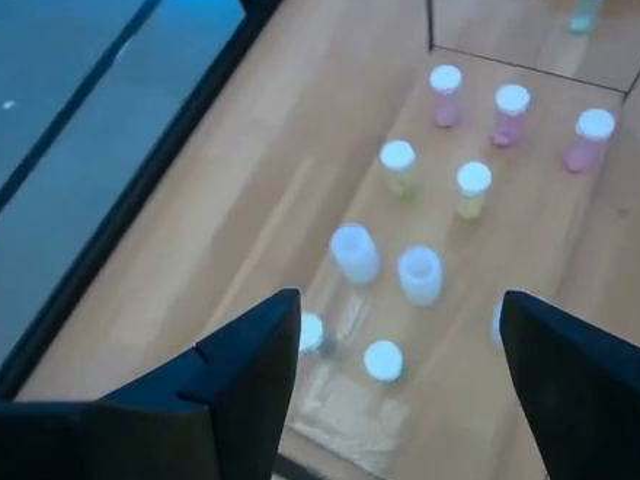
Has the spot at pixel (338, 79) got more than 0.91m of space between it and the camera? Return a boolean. False
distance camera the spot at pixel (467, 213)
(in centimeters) 40.3cm.
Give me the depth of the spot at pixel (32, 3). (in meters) 2.126m.
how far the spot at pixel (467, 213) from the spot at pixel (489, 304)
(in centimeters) 8.1cm.
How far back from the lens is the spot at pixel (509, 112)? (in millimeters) 382mm.
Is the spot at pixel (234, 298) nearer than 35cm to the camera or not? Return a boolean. False
